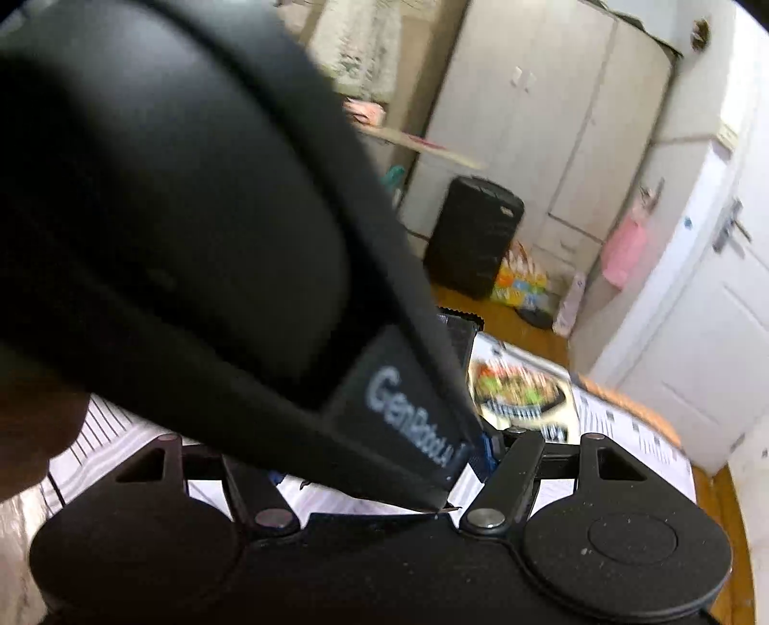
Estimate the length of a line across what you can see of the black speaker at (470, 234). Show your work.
Physical size ≈ 34.5 cm
Endpoints: (438, 221), (507, 250)
Apparent size = √((507 - 438)² + (250 - 221)²) = 75 px
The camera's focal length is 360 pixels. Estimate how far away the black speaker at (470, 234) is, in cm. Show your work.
Depth = focal length × physical size / apparent size = 360 × 34.5 / 75 = 165.6 cm
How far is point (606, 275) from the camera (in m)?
1.26
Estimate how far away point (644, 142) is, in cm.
122.3
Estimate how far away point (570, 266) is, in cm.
165.8
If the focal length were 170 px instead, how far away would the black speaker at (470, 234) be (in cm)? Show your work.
Depth = focal length × physical size / apparent size = 170 × 34.5 / 75 = 78.2 cm
